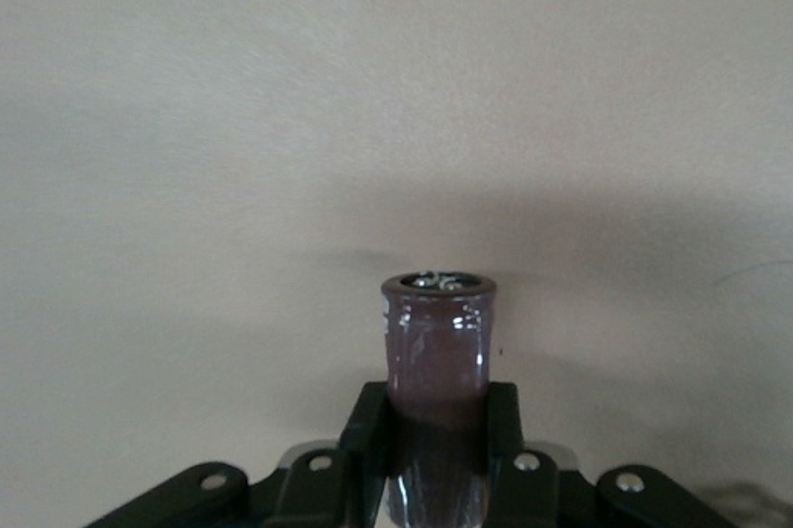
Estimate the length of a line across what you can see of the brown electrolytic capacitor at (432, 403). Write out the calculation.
Physical size: about 2.3 cm
Opposite edges: (392, 403), (484, 403)
Apparent size = 484 - 392 = 92 px
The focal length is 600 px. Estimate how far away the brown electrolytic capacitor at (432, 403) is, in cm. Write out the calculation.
Distance = focal length * physical size / apparent size = 600 * 2.3 / 92 = 15.0 cm
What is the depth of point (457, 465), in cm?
14.5
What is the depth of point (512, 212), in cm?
19.5
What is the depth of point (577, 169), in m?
0.194
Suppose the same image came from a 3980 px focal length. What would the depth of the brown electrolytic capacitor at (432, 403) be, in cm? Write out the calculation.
Distance = focal length * physical size / apparent size = 3980 * 2.3 / 92 = 99.5 cm
